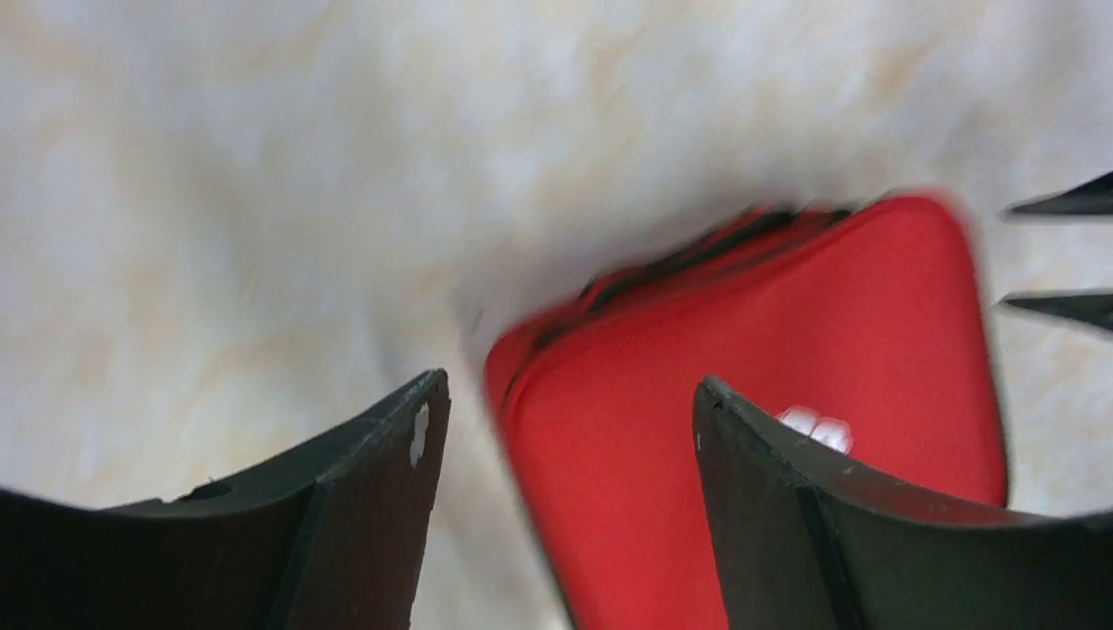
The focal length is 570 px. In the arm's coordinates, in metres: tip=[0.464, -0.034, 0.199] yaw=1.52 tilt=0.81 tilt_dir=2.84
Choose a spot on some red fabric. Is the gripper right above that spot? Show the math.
Red fabric: at (832, 327)
Where the gripper would land: (508, 339)
Error right in the picture: about 0.154 m
Error up in the picture: about 0.002 m
Picture right, in the arm's axes = (cos(yaw), sin(yaw)) = (cos(1.52), sin(1.52)) = (0.051, 0.999)
Picture up, in the arm's axes = (-sin(yaw), cos(yaw)) = (-0.999, 0.051)
Move = error right * picture right + error up * picture up = 0.154 * (0.051, 0.999) + 0.002 * (-0.999, 0.051) = (0.006, 0.154) m
New position = tip + move = (0.464, -0.034) + (0.006, 0.154) = (0.470, 0.120) m
Length of the move = sqrt(0.006^2 + 0.154^2) = 0.154 m
Lined up (within 0.02 m)? 0.154 >= 0.02, so no
